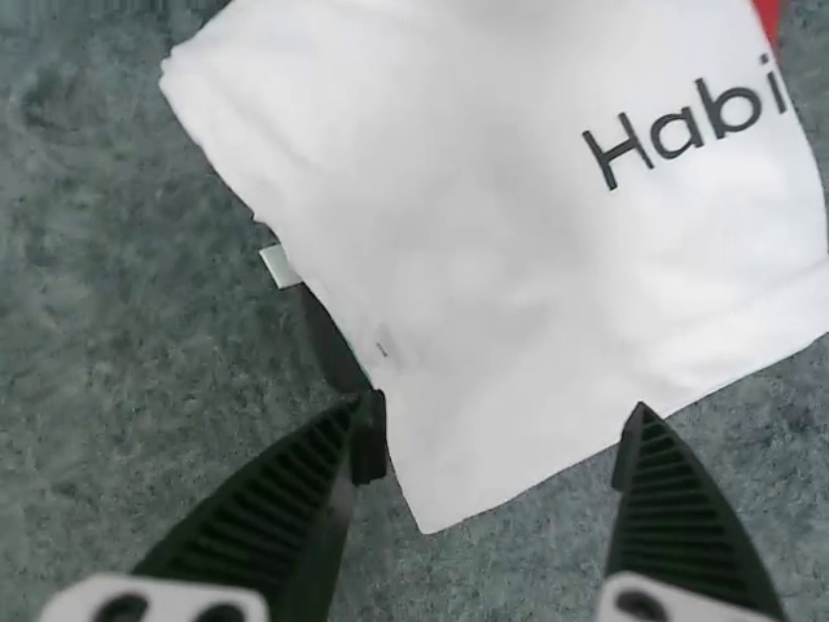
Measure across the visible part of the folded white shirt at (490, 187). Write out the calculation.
Real size ≈ 14.5 cm
Opposite edges: (305, 283), (768, 45)
Apparent size = √((768 − 305)² + (283 − 45)²) = 521 px
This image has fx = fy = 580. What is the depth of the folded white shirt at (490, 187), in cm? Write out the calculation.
Distance from the camera = focal length × real size ÷ apparent size = 580 × 14.5 ÷ 521 = 16.1 cm
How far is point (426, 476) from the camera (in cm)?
17.2
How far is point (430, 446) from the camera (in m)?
0.17
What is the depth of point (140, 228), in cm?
20.2
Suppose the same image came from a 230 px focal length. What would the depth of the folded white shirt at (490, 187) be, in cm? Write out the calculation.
Distance from the camera = focal length × real size ÷ apparent size = 230 × 14.5 ÷ 521 = 6.4 cm
